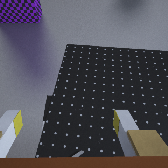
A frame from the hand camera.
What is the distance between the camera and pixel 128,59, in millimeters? around 396 mm
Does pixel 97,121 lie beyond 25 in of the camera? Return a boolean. false
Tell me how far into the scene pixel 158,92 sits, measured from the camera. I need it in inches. around 13.1 in
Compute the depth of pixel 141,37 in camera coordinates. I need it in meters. around 1.511 m
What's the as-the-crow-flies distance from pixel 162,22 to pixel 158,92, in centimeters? around 163.9 cm
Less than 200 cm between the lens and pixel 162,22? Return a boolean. true
